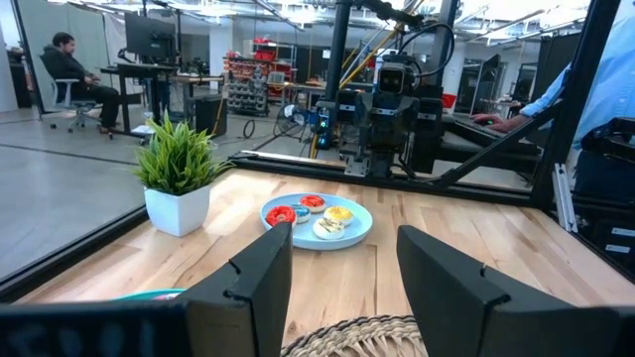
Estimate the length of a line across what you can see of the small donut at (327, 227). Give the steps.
Physical size ≈ 5.3 cm
Opposite edges: (313, 229), (343, 229)
Size in the image = 343 − 313 = 30 px
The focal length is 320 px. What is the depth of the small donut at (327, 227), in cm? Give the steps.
Depth = focal length × physical size ÷ size in the image = 320 × 5.3 ÷ 30 = 56.5 cm
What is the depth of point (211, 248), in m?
0.498
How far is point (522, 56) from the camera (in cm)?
404.6
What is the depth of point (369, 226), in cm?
56.6
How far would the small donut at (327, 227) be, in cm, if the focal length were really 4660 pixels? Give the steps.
Depth = focal length × physical size ÷ size in the image = 4660 × 5.3 ÷ 30 = 823.3 cm
